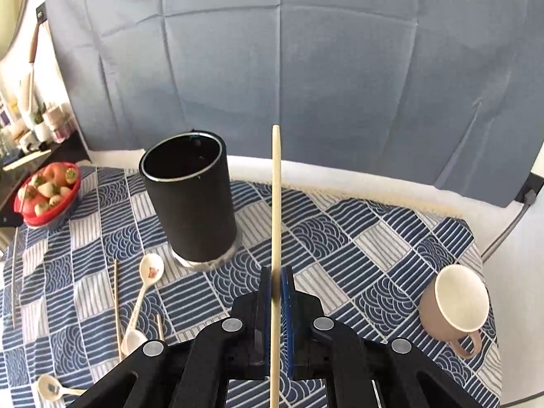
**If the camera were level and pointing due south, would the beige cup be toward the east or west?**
west

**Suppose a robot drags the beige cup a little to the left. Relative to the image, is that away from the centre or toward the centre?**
toward the centre

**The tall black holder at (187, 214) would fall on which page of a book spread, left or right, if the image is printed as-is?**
left

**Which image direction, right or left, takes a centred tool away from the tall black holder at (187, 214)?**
right

